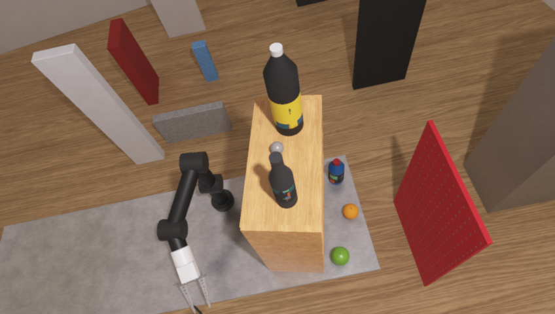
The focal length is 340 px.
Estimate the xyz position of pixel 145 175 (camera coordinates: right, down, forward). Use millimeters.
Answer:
(-1009, 143, 2624)

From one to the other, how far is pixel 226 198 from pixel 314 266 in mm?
486

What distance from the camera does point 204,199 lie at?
1568mm

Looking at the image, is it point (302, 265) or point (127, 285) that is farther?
point (127, 285)

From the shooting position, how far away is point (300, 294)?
206.5 centimetres

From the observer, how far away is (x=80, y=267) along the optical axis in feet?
4.873

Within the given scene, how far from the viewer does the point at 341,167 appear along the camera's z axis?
141.8cm

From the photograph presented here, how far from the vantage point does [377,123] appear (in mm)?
2582

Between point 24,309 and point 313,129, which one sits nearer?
point 313,129

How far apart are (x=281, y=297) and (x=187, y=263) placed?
108.1 cm

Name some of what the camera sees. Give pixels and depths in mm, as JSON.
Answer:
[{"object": "bottle", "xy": [336, 171], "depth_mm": 1420}, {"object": "ball", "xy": [277, 146], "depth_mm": 978}]

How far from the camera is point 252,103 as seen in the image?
2.835m

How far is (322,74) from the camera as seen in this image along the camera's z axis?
288.6 cm

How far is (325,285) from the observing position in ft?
6.791

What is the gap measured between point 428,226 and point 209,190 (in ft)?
3.668

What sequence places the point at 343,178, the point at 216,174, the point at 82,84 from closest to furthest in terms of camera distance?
1. the point at 216,174
2. the point at 343,178
3. the point at 82,84

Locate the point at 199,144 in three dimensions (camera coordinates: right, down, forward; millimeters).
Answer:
(-610, -95, 2698)

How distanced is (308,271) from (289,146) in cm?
57.3
